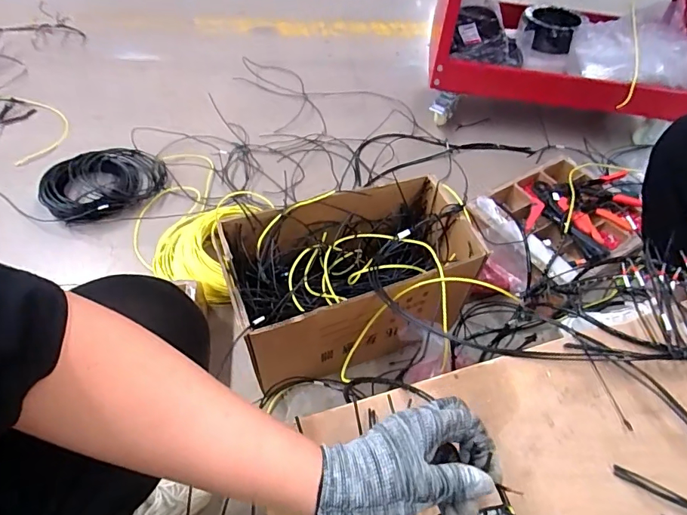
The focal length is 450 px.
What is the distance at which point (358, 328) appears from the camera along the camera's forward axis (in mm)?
702

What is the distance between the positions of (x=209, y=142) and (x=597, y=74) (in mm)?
991

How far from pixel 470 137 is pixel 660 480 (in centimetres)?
101.1

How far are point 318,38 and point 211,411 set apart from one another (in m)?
1.53

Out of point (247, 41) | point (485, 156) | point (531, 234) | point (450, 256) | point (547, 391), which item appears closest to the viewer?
point (547, 391)

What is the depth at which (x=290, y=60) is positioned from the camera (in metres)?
1.52

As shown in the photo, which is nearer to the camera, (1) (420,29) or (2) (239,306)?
(2) (239,306)

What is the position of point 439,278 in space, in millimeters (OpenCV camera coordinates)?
(143, 31, 669)

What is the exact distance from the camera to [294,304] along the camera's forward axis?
28.29 inches

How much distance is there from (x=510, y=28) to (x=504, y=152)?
398 millimetres

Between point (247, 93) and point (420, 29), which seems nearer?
point (247, 93)

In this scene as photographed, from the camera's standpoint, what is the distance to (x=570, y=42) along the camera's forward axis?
122.0 centimetres

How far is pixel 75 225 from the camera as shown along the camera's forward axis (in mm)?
965

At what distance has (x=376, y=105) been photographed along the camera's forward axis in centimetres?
129.1

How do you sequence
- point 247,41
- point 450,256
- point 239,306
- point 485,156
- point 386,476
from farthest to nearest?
point 247,41 > point 485,156 > point 450,256 > point 239,306 > point 386,476

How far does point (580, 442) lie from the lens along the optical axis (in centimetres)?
48.6

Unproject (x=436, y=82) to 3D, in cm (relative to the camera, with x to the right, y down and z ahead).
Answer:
(24.4, -45.7, 117.2)

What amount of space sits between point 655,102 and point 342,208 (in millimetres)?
920

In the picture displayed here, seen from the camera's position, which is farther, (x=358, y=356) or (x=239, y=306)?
(x=358, y=356)

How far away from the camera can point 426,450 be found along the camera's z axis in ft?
1.05

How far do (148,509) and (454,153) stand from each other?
1039mm

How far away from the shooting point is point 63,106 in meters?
1.22

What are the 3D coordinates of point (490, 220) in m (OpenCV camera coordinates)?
(0.307, -0.077, 0.938)
